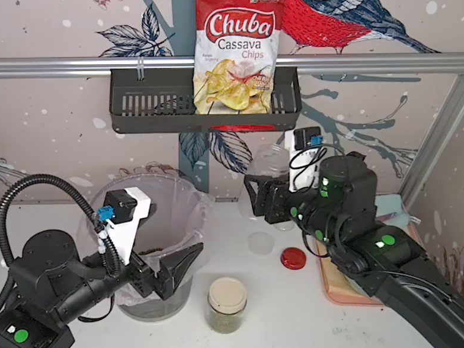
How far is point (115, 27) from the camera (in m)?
0.932
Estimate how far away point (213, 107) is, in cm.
90.5
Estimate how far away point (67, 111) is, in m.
1.082
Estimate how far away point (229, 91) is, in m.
0.900
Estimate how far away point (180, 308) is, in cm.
99.5
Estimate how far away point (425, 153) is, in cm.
114.8
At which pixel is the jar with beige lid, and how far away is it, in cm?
(227, 296), 90.8 cm
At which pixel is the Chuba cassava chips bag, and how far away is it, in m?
(237, 31), 0.859 m
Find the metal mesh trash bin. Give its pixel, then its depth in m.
(168, 309), 0.965 m
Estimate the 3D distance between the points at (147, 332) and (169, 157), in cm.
48.7
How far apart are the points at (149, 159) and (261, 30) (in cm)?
46.3
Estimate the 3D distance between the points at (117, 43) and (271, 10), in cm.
33.7
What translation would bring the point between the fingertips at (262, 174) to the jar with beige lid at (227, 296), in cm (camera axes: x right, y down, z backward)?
-4.1, 23.2, -16.4
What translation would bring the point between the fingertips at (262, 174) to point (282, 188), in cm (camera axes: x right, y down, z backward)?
1.0, 3.5, 10.1
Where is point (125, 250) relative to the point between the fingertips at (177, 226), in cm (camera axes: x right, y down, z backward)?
-6.5, 3.2, 8.0
